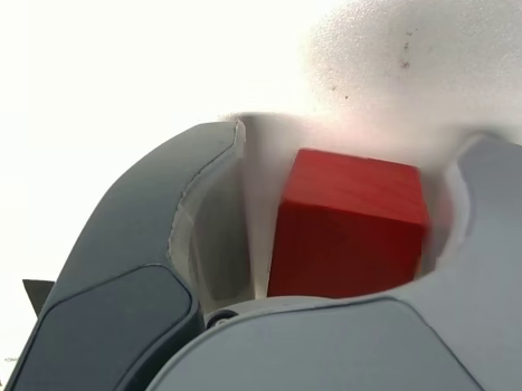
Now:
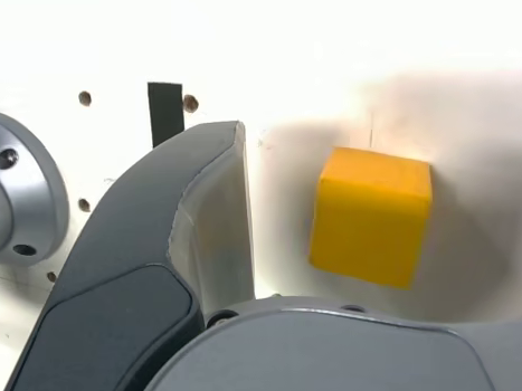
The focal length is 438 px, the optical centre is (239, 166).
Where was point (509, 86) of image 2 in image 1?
hidden
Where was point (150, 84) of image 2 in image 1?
[25, 280]
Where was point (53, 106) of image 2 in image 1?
out of view
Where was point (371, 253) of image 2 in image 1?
out of view
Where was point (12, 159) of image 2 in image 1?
out of view
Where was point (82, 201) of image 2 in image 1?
out of view
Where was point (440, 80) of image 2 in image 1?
hidden
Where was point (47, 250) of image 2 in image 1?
out of view
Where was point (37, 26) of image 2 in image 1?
out of view
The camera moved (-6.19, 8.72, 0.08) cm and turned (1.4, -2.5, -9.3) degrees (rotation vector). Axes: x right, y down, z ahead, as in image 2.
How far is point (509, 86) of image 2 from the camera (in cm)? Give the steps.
In image 1: hidden, so can't triangulate
Depth ≈ 16.7 cm
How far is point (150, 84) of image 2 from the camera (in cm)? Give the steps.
In image 1: (25, 280)
Lens distortion: small
Corrected for the turn = (25, 280) rotated by (-1.4, 2.5, 9.3) degrees = (31, 255)
Shift in y = 255 - 84 = 171 px
Pixels from centre = 255 - 166 = 89 px
Depth = (focal length × move down - pixels from centre × move ahead) / shift = (438 × 8.72 - 89 × 0.08) / 171 = (3819.36 - 7.12) / 171 = 3812.24 / 171 = 22.3 cm
